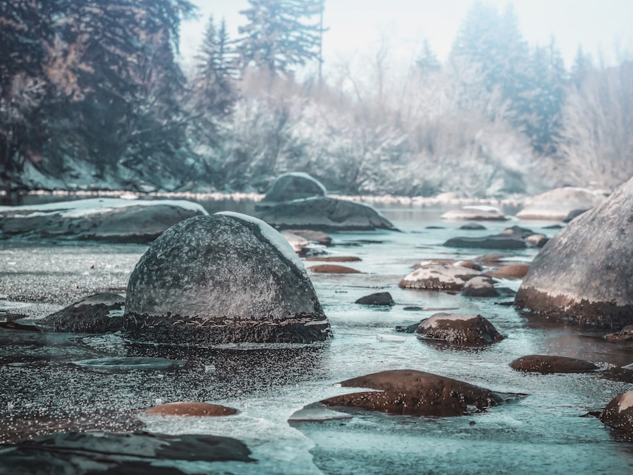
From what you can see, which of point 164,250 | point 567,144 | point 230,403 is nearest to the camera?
point 230,403

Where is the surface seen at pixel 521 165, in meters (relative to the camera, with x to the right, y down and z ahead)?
(11.35, -3.97, 46.21)

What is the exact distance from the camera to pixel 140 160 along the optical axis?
36.7 m

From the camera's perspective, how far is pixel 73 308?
5241 mm

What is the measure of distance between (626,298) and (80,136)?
102 feet

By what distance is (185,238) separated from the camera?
16.8 feet

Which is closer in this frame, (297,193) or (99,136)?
(297,193)

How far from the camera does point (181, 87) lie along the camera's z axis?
128 feet

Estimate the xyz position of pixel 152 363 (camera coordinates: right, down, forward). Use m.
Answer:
(-0.80, 0.62, 4.09)

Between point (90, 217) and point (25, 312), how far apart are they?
24.5 feet

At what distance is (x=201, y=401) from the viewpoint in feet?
11.1

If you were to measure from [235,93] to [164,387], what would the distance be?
3837cm

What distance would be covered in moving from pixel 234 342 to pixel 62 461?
2.34 m

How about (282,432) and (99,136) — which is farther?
(99,136)

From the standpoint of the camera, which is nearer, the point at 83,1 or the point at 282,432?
the point at 282,432

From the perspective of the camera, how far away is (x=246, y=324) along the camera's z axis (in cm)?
478

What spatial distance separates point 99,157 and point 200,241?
31.1 m

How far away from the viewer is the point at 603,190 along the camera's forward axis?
136 feet

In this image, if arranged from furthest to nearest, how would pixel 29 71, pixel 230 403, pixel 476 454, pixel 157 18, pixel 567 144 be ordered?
1. pixel 567 144
2. pixel 157 18
3. pixel 29 71
4. pixel 230 403
5. pixel 476 454

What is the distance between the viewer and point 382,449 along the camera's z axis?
278 cm

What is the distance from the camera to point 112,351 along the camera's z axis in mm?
4375

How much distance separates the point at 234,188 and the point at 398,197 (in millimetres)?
8074

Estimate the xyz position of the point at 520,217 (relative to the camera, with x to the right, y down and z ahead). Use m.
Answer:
(6.28, -0.61, 25.72)
